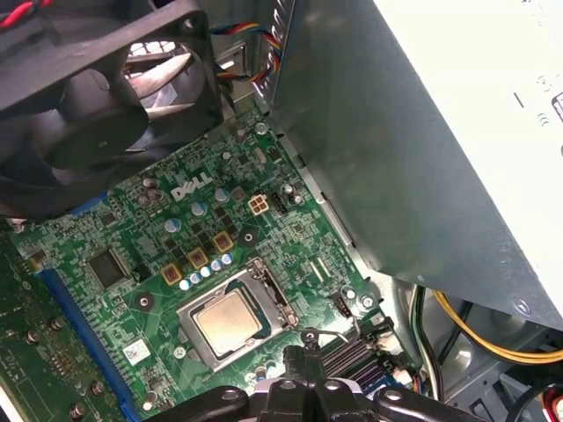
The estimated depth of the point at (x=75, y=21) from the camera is 3.2 inches.
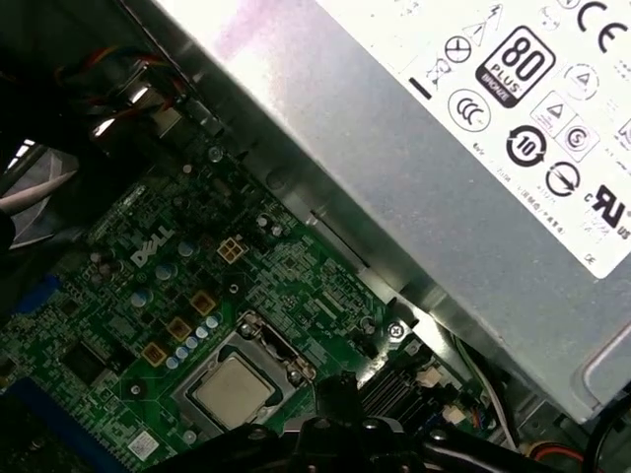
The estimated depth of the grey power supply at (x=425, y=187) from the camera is 2.5 inches.
